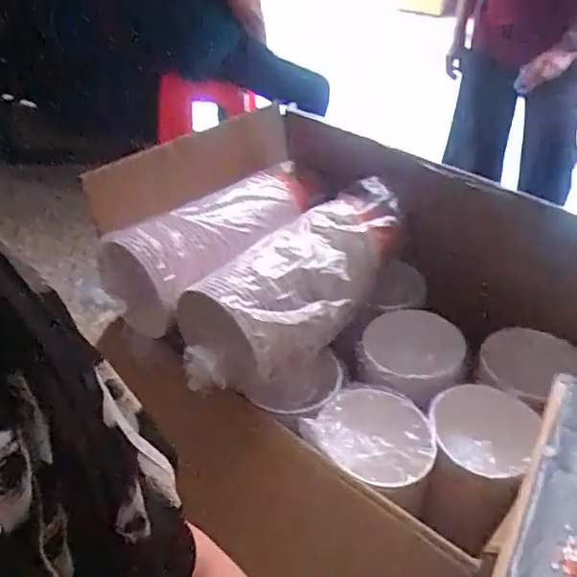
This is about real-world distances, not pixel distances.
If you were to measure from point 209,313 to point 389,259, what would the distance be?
17.65 inches

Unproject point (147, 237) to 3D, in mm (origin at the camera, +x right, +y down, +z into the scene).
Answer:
(-197, -71, 809)

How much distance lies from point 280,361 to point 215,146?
2.351ft

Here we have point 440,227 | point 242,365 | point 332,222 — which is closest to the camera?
point 242,365

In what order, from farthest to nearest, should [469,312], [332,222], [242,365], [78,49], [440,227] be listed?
1. [469,312]
2. [440,227]
3. [332,222]
4. [242,365]
5. [78,49]

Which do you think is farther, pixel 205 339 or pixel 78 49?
pixel 205 339

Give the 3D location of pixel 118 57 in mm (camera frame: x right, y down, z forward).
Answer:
(-195, -265, 668)

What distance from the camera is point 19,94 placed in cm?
76.7

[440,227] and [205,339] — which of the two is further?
[440,227]

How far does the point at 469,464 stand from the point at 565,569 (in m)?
0.333

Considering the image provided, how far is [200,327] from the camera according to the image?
82.5cm

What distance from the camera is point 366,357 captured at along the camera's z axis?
911 mm

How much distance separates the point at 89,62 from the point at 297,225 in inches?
14.02

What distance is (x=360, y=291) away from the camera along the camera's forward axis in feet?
2.815

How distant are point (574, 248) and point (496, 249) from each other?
12.5cm

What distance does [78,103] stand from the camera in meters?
0.754

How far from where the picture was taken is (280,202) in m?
0.944

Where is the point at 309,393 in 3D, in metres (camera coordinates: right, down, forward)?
(0.029, 0.149, 0.825)

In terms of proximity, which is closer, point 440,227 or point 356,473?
point 356,473

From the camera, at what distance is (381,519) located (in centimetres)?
71.6

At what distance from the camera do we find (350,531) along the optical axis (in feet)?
2.389

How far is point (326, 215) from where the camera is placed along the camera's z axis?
0.894 meters

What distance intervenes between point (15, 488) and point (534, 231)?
860 millimetres
